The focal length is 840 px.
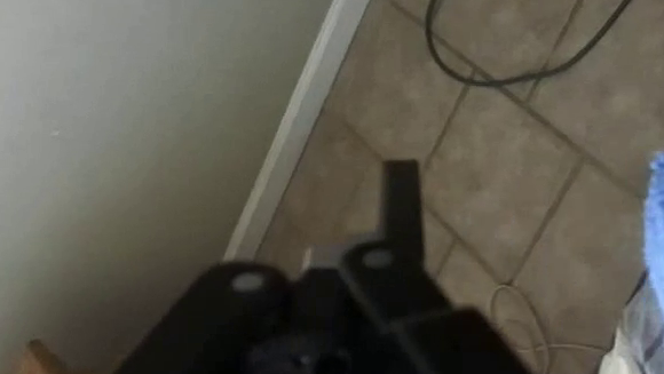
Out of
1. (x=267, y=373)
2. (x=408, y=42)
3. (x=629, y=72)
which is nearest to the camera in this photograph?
(x=267, y=373)

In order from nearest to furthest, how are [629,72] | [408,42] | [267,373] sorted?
1. [267,373]
2. [629,72]
3. [408,42]

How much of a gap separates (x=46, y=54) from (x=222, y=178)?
60.1 cm

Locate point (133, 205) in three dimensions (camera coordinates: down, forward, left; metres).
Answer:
(0.038, 1.970, 0.450)

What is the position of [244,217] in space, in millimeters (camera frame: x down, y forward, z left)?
(76, 2192, 221)

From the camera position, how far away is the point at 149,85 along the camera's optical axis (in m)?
1.776

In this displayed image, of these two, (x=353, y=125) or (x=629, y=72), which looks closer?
(x=629, y=72)

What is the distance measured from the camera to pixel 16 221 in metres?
1.808

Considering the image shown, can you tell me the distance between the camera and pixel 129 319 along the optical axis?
219.3cm

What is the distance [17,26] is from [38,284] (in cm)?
65.4

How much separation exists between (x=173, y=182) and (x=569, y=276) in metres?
0.931

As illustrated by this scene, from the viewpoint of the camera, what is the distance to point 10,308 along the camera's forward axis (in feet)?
6.373

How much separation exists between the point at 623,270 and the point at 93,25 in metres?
1.090

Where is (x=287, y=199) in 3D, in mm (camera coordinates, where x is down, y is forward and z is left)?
(31, 2241, 113)

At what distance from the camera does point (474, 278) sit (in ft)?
5.821

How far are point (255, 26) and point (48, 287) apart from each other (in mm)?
754

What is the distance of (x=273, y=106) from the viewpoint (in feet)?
6.652

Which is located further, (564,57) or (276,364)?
(564,57)

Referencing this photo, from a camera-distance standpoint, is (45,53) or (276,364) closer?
(276,364)

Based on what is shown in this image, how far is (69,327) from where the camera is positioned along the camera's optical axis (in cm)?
208.4

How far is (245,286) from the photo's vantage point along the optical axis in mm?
118

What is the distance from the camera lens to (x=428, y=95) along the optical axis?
1842mm

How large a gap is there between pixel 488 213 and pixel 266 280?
5.435 feet
